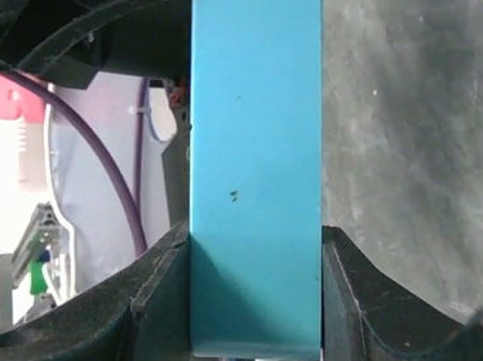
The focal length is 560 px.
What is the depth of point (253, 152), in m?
0.128
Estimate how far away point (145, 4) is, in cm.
18.5
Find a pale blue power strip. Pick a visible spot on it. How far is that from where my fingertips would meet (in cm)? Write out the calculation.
Where the fingertips would meet: pixel (262, 235), depth: about 14.9 cm
Pale blue power strip: pixel (256, 26), depth: about 12.9 cm
Forward = object depth - fingertip depth = 12.9 - 14.9 = -2.0 cm
Right of the fingertips: about -0.1 cm
Down from the fingertips: about -5.1 cm
Total distance = sqrt(forward^2 + right^2 + down^2) = sqrt((-2.0)^2 + (-0.1)^2 + (-5.1)^2) = 5.5 cm
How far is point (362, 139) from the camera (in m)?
0.242
